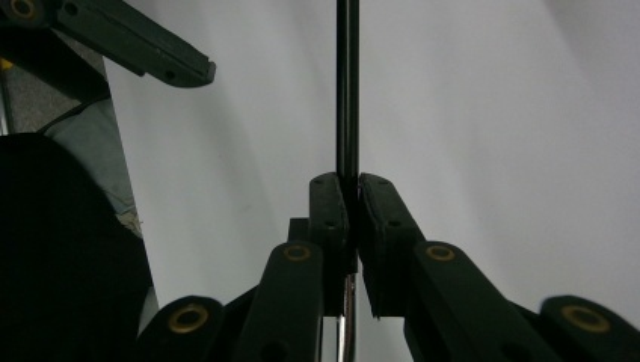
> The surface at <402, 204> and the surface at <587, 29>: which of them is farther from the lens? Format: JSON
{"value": "surface at <587, 29>"}
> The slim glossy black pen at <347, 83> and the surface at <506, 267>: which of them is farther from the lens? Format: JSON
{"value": "surface at <506, 267>"}
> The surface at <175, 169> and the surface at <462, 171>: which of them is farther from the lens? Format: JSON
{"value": "surface at <175, 169>"}
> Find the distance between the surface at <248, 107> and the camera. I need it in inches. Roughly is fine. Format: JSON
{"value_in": 8}
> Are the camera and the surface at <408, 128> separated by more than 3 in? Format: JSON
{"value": true}
